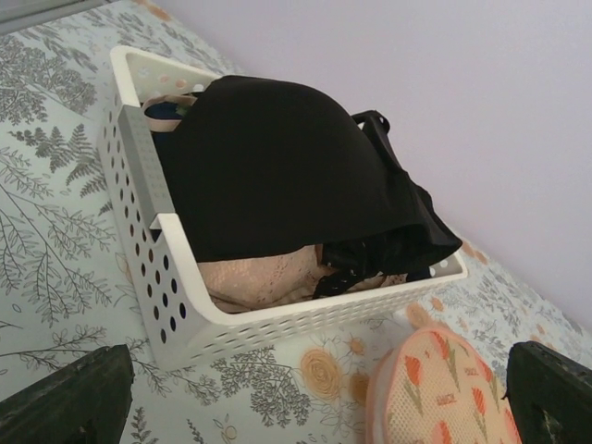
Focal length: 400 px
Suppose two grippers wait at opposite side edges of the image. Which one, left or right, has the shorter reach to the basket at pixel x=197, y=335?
left
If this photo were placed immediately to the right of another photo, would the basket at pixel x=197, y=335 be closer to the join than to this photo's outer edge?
yes
